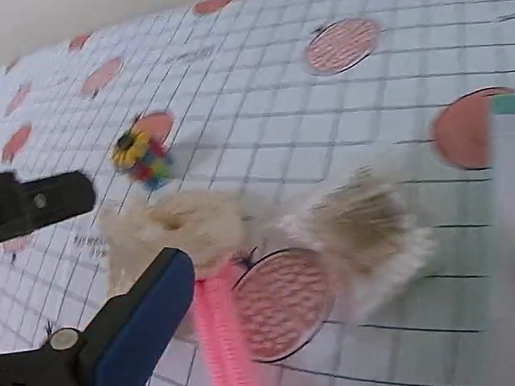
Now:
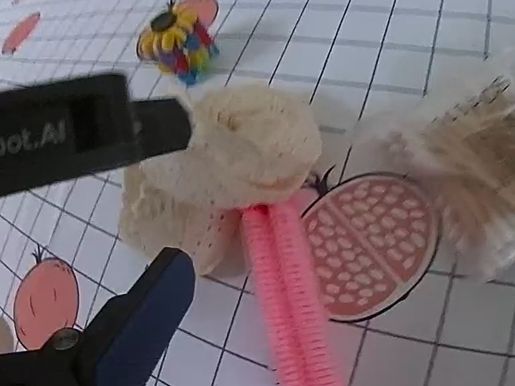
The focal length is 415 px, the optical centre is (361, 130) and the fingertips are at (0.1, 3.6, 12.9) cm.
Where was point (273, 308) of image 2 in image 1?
[210, 353]
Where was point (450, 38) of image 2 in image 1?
[346, 132]
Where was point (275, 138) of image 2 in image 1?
[203, 231]
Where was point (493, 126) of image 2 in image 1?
[354, 207]
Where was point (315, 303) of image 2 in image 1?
[240, 349]
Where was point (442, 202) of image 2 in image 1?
[329, 268]
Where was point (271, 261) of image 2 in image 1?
[208, 319]
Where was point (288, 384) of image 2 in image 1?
out of view
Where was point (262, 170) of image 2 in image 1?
[195, 255]
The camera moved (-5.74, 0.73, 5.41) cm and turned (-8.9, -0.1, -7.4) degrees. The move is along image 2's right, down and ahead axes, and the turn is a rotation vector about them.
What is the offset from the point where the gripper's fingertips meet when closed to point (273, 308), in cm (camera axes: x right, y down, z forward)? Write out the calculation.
Same point in image 1: (210, 353)
Lens distortion: too large to triangulate
Depth by eye ≈ 14.4 cm
Right of the camera ≈ -3.3 cm
Down from the camera ≈ 6.7 cm
From the fingertips = (right, down, depth) − fingertips = (-3.3, 6.7, 14.4) − (0.1, 3.6, 12.9) = (-3.4, 3.1, 1.5) cm
Between the fingers? no
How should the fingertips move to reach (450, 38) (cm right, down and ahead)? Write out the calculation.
Same point in image 1: (346, 132)
Lens distortion: small
Without the rotation = (346, 132) rotated by (8.9, 0.1, 7.4) degrees = (351, 65)
Disparity in x = 351 − 450 = -99 px
Pixels from centre = 351 − 361 = -10 px
Depth = (focal length × move right − pixels from centre × move ahead) / disparity = (415 × (-5.74) − (-10) × 5.41) / (-99) = (-2382.1 − (-54.1)) / (-99) = -2328 / (-99) = 23.5 cm
Right of the camera ≈ 5.2 cm
Down from the camera ≈ -5.4 cm
From the fingertips = (right, down, depth) − fingertips = (5.2, -5.4, 23.5) − (0.1, 3.6, 12.9) = (5.1, -9.0, 10.6) cm
Between the fingers? no
